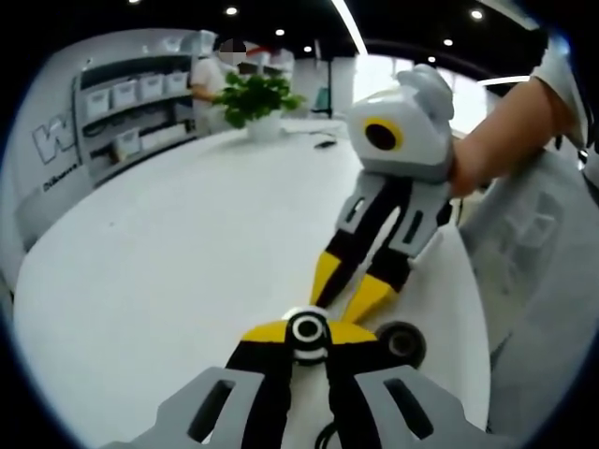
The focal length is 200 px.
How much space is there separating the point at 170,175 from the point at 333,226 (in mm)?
494

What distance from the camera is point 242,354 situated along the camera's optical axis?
0.232ft

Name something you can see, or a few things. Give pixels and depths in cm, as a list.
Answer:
- wheel [308, 330]: 12.0 cm

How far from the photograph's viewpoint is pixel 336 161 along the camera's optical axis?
48.0 cm

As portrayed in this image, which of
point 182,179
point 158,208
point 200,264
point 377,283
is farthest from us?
point 182,179

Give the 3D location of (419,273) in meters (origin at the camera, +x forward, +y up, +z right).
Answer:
(0.177, -0.045, 0.119)

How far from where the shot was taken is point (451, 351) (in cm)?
10.4

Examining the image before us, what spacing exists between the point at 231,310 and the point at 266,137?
72.5 cm

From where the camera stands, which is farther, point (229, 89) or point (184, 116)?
point (184, 116)

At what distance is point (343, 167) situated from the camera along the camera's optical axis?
43.3 centimetres

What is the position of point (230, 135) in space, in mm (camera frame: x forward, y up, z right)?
(1012, 553, -430)

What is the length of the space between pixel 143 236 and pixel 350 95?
5225mm

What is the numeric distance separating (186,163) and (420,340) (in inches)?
28.20

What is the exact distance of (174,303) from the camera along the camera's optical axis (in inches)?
5.75

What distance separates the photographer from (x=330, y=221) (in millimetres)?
254

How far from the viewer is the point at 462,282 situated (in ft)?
0.522

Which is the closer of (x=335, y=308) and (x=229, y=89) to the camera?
(x=335, y=308)

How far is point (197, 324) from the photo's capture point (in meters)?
0.133
